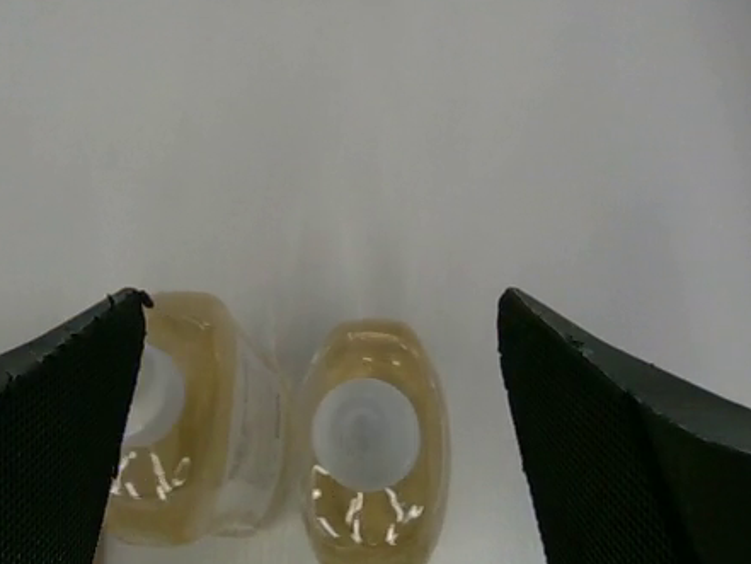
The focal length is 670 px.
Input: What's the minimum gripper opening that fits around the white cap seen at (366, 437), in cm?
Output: 3.0
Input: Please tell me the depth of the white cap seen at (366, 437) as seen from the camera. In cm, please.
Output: 18.1
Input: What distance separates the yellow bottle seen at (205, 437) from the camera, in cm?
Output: 22.0
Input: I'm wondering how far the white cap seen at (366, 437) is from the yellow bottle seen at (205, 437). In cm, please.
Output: 6.6
